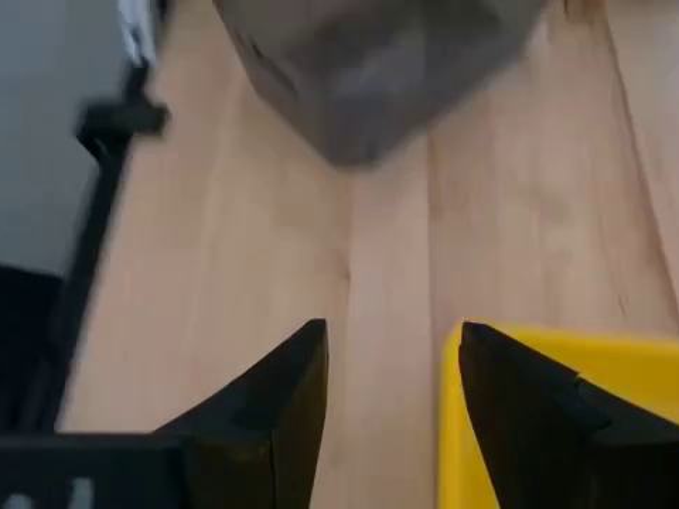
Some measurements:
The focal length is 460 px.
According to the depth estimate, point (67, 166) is 52 inches from the camera.
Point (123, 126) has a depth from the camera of 12 inches.
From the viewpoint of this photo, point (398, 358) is 10 inches away.
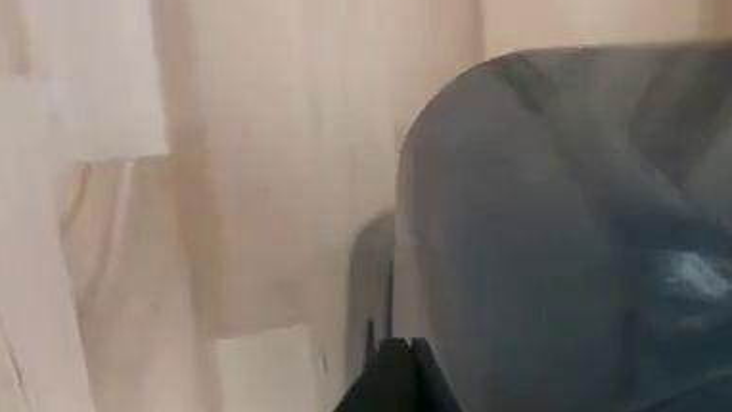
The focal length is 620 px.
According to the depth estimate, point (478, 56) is 11 inches from the camera.
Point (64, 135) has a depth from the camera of 10 inches.
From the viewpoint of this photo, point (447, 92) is 11 inches away.
